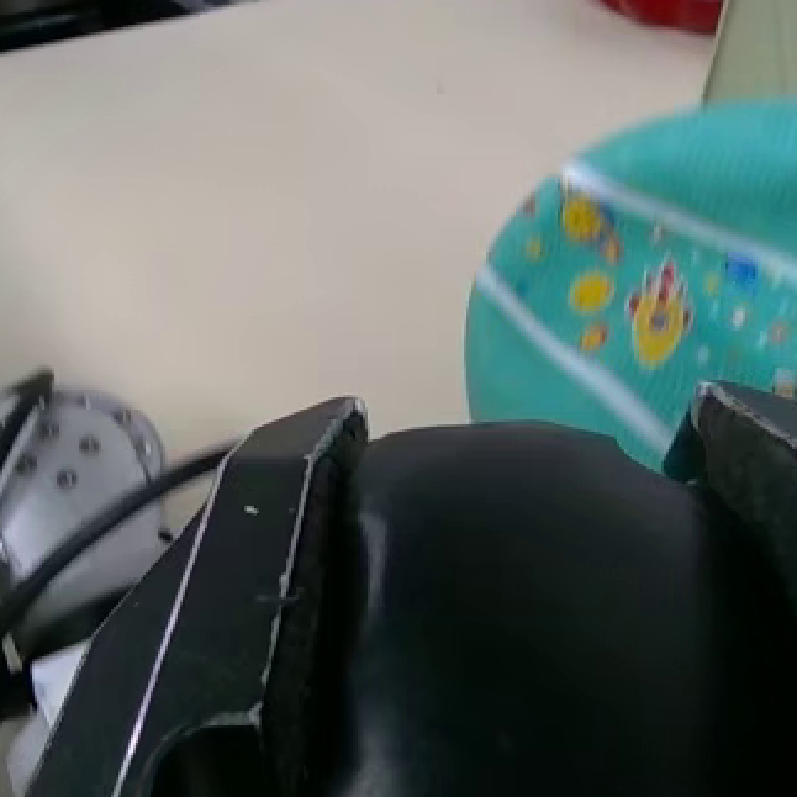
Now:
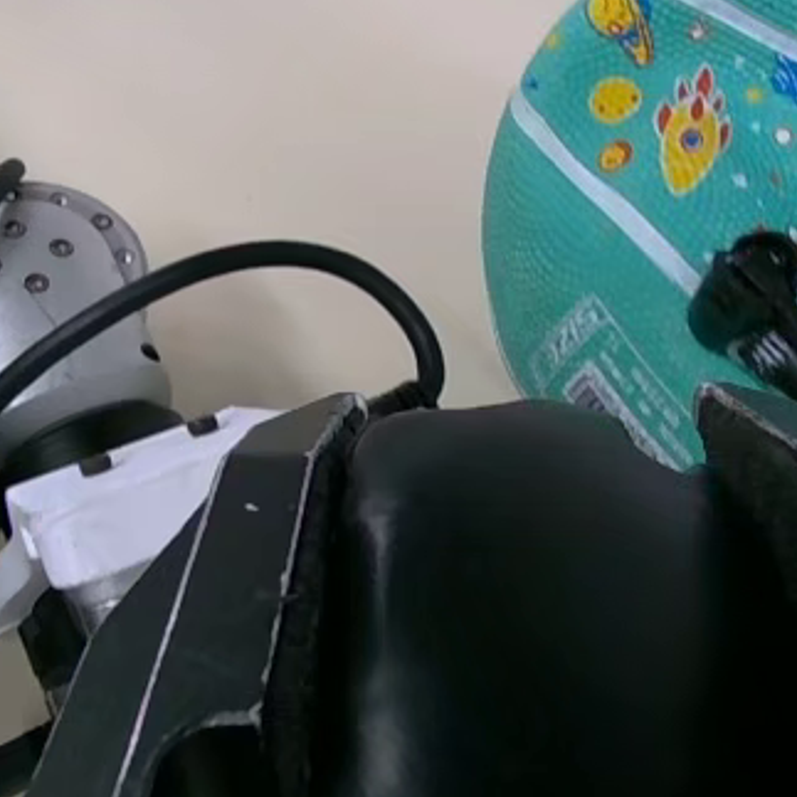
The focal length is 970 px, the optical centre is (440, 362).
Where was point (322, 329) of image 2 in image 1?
hidden
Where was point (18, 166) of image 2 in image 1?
[48, 375]
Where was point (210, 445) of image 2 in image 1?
hidden
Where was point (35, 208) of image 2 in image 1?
[64, 412]
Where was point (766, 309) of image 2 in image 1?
hidden
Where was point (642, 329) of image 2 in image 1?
hidden
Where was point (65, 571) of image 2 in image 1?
hidden
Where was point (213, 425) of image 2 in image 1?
hidden
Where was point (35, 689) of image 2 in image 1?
out of view
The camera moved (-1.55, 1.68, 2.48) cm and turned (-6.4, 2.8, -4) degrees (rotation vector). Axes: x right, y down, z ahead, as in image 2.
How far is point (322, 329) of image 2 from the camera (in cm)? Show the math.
In image 1: hidden, so can't triangulate
Depth ≈ 33.1 cm
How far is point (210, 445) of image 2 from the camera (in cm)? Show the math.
In image 1: hidden, so can't triangulate
Depth ≈ 21.2 cm
